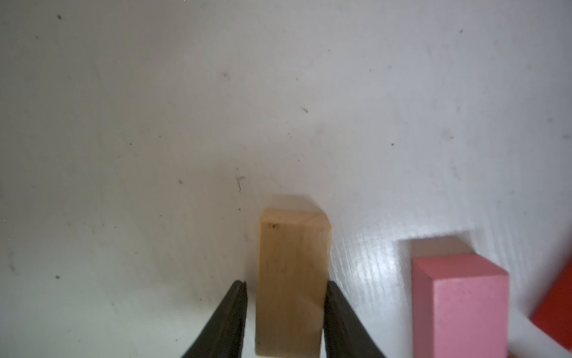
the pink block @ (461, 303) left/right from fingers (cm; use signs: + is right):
7.0
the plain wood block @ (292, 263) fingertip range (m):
0.028
